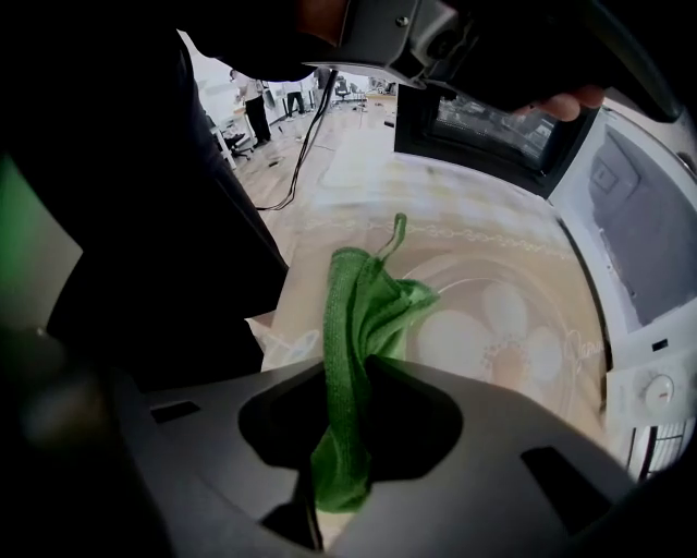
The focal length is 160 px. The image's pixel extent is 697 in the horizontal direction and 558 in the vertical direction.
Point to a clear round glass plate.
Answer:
(485, 338)

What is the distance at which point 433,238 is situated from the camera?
0.180 m

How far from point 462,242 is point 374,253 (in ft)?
0.363

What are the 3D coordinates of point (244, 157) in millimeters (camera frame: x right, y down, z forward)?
(-1941, -2176, 2295)

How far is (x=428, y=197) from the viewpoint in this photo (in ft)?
0.712

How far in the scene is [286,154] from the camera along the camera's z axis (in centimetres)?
207.8

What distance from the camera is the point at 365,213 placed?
0.676ft

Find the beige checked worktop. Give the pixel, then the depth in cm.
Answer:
(436, 201), 21.3 cm

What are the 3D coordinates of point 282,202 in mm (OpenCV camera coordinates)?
(-689, -753, 1503)

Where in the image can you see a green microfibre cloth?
[365,312]

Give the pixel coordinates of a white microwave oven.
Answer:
[652, 250]

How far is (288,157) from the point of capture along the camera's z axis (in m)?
2.017

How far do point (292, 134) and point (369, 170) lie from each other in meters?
3.670

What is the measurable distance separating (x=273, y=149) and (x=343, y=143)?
2.965 meters

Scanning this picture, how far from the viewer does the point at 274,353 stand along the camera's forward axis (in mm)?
131

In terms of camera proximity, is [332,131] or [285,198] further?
[332,131]

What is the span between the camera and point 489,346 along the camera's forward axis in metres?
0.118

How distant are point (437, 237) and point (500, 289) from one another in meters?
0.093

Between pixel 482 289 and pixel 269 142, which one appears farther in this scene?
pixel 269 142

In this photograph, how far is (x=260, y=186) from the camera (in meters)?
1.698
